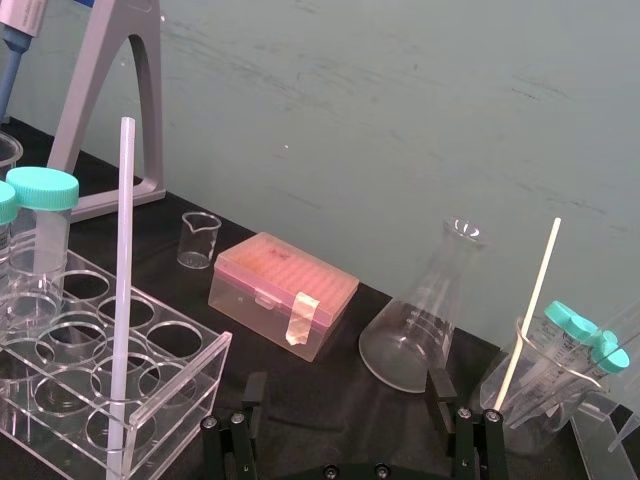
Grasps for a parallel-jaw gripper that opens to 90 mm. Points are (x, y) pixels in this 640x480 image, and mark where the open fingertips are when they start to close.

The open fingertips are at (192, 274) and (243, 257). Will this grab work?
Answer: No

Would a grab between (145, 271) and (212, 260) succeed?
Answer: No

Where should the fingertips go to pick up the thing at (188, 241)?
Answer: [[167, 239], [225, 249]]

